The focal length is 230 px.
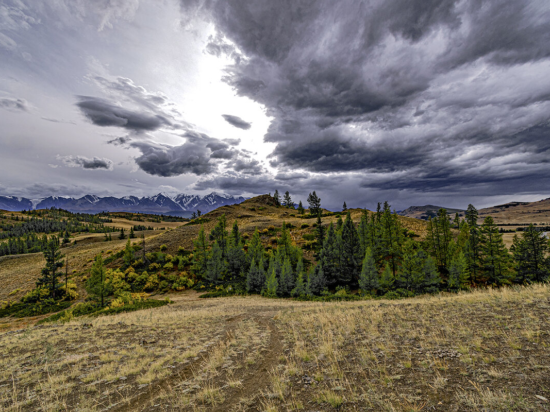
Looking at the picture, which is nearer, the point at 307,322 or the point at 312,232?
the point at 307,322

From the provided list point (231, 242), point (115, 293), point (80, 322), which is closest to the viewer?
point (80, 322)

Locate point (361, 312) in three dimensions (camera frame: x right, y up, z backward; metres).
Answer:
(5.62, -7.08, -15.13)

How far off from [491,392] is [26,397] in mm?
13223

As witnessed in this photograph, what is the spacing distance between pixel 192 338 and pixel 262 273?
27782 mm

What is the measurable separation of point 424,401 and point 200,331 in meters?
13.8

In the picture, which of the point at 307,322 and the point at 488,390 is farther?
the point at 307,322

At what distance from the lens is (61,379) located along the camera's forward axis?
8434 mm

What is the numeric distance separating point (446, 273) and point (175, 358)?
161 ft

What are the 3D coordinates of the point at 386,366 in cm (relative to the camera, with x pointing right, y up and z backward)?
(348, -505, -720)

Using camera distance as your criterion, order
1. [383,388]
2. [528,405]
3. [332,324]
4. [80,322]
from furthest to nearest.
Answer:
[80,322], [332,324], [383,388], [528,405]

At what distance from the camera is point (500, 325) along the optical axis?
9.27 m

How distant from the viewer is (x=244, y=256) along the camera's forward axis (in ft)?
167

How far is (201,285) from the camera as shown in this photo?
4682 centimetres

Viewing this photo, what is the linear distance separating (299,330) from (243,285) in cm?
3359

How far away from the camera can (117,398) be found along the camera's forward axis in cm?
720

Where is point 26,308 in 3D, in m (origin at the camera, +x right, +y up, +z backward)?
(-43.42, -18.08, -40.21)

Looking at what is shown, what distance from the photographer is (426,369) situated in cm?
669

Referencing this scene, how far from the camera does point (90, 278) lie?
3446cm

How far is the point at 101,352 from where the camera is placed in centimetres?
1171

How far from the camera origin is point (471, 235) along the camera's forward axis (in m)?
42.2

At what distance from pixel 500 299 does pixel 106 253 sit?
3316 inches

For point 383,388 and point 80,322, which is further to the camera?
point 80,322
